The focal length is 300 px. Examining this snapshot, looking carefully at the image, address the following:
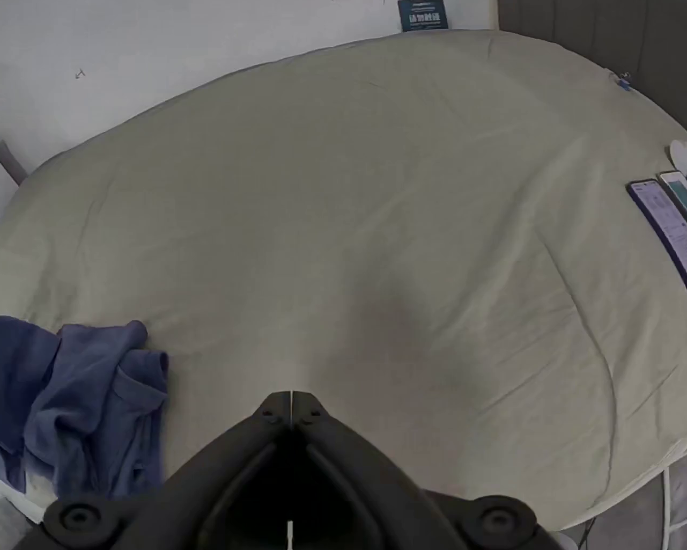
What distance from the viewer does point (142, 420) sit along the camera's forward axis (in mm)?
198

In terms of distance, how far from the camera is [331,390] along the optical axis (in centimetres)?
21.5

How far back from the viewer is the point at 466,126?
0.38 meters

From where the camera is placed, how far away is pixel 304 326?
9.74 inches

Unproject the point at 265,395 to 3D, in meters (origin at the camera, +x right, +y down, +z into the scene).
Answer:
(-0.057, 0.092, 0.216)

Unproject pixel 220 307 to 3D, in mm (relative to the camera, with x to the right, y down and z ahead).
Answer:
(-114, 31, 267)

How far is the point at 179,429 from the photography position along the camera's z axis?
204 millimetres

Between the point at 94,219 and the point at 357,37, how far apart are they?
0.98 m

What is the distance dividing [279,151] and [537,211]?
0.34 meters

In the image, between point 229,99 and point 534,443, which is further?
point 229,99

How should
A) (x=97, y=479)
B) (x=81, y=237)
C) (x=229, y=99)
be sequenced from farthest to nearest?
1. (x=229, y=99)
2. (x=81, y=237)
3. (x=97, y=479)

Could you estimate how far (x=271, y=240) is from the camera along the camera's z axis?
308 mm

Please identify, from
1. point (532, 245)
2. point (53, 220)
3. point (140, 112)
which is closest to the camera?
point (532, 245)

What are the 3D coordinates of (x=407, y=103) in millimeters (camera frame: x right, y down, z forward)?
(113, -276, 443)

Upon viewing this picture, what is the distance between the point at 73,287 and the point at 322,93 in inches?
21.80

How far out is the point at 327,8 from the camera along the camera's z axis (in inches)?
29.62

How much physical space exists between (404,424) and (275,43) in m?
1.10

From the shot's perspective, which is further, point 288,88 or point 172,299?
point 288,88

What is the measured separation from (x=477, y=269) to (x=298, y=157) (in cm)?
27.3

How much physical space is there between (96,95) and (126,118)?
0.17 m

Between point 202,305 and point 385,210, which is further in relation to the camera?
point 385,210

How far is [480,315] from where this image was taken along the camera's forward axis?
23.1cm

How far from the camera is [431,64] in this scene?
553 mm
